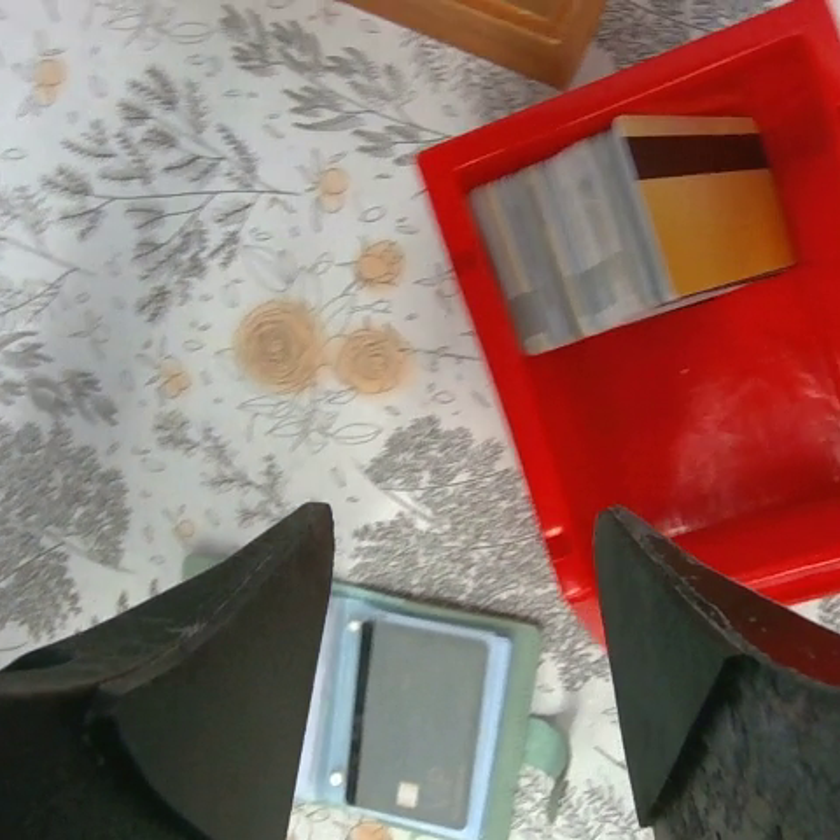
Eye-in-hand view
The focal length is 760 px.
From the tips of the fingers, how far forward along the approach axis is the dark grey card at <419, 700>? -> 3.3 cm
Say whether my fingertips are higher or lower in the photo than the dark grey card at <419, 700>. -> higher
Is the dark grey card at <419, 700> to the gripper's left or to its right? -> left
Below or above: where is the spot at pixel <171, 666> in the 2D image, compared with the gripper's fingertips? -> below
